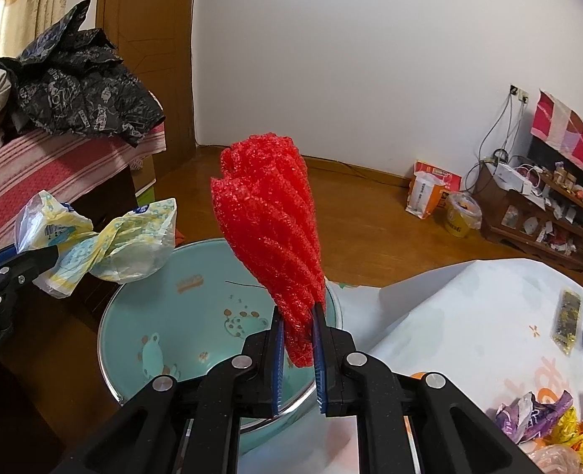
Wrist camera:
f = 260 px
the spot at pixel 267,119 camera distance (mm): 1939
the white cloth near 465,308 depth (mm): 211
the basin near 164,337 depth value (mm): 289
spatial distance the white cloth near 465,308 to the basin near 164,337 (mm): 357
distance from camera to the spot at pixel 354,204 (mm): 1629
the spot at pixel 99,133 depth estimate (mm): 366
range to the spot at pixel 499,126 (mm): 1311
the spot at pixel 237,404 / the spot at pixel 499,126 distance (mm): 2175
